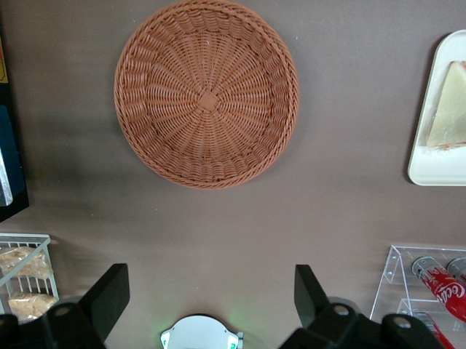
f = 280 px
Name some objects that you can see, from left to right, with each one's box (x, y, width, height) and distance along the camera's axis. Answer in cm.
white wire basket: [0, 233, 59, 81], 64.5 cm
plastic wrapped bread: [0, 246, 52, 33], 58.0 cm
plastic wrapped bread: [8, 293, 50, 30], 63.0 cm
round wicker basket: [114, 0, 185, 189], 48.2 cm
clear acrylic bin: [370, 246, 96, 103], 63.1 cm
white rectangular plate: [408, 30, 58, 156], 52.8 cm
red soda can: [411, 257, 55, 65], 50.8 cm
plastic wrapped bread: [427, 61, 39, 87], 50.1 cm

